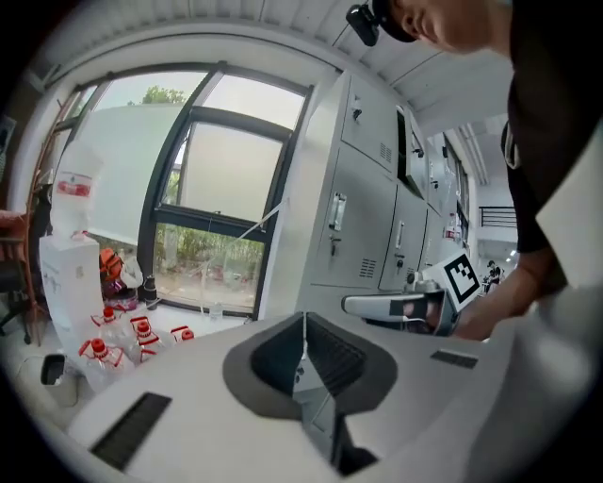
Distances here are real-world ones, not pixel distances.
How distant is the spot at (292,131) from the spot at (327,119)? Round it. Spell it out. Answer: Seventy-six centimetres
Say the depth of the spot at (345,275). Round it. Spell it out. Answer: Forty-three centimetres
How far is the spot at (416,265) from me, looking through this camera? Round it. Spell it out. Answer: Fifty-eight centimetres
